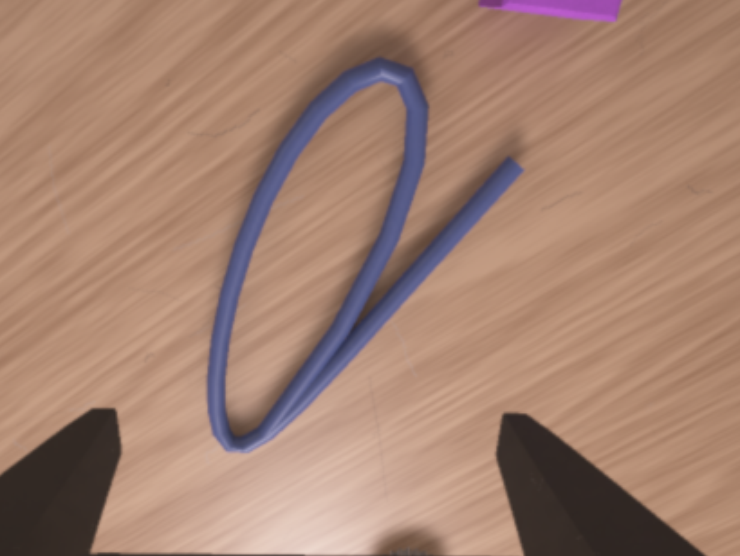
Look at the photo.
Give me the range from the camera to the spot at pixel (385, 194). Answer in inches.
~8.6 in.
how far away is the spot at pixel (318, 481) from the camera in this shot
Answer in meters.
~0.257 m.
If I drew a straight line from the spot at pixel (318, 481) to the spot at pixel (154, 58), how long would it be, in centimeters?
~15.7 cm.
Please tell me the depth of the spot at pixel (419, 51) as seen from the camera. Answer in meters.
~0.205 m.
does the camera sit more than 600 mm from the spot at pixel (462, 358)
No.
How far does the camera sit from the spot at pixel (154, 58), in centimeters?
~19.9 cm.
